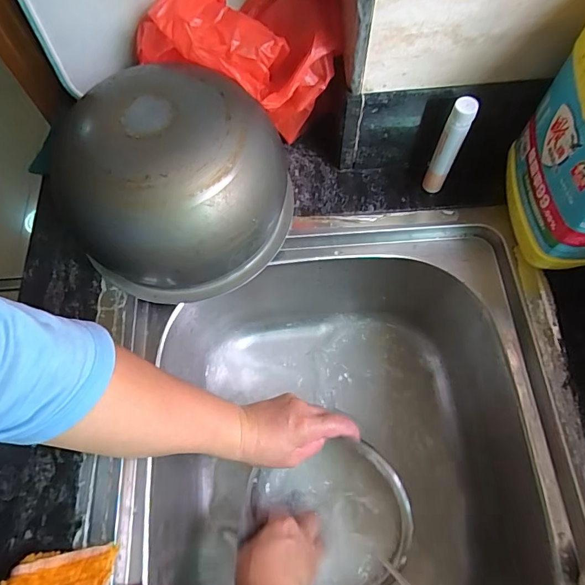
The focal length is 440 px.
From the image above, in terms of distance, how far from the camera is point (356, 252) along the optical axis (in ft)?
1.566

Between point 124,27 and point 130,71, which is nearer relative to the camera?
point 130,71

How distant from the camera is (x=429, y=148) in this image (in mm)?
467

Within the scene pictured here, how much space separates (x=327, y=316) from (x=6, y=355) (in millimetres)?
407

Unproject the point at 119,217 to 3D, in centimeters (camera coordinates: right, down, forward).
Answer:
(-14.3, -6.2, 36.3)

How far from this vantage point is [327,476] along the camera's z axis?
50.8cm

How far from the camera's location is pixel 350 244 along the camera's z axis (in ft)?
1.562

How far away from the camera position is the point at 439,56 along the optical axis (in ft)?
1.227

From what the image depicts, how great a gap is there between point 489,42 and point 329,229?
21.4cm

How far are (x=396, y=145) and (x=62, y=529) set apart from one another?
473 millimetres

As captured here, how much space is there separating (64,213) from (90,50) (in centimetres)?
20.4

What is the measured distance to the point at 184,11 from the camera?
39.7cm

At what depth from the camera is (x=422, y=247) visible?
1.544 ft

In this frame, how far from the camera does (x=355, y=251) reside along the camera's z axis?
18.78 inches

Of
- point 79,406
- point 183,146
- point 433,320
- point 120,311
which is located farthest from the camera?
point 433,320

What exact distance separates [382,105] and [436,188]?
0.113 metres

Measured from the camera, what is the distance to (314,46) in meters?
0.384

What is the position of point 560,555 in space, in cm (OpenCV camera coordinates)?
(22.0, 21.6, 36.0)

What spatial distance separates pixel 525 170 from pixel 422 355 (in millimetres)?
267

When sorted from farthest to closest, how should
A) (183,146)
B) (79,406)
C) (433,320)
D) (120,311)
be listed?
(433,320) > (120,311) > (183,146) > (79,406)

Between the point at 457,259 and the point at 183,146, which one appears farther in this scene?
the point at 457,259

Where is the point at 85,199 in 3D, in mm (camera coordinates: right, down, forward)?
(-180, -81, 381)

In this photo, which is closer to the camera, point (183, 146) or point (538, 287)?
point (183, 146)
